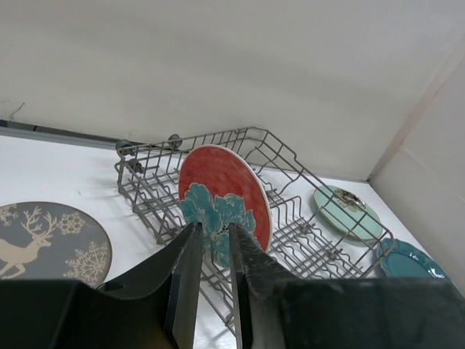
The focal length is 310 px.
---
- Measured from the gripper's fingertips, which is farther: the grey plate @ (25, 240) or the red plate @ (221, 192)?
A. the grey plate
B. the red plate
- A
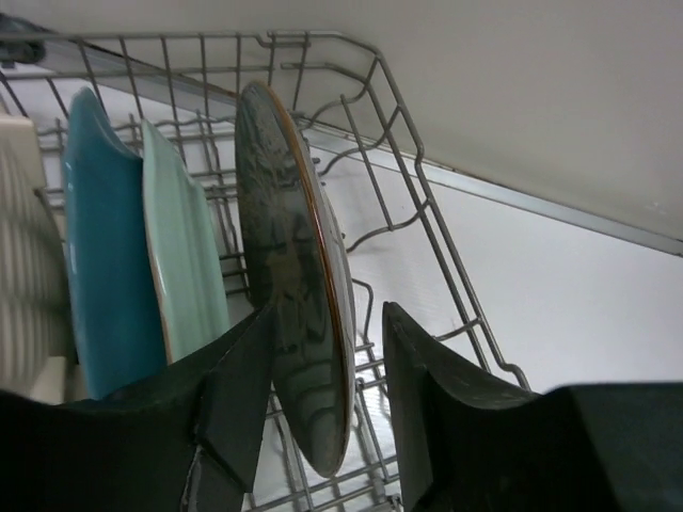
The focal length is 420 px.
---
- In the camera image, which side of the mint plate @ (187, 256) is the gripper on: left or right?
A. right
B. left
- A
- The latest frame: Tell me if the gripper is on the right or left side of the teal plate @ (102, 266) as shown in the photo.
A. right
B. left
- A
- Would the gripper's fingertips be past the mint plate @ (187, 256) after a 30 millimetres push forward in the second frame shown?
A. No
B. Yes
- B
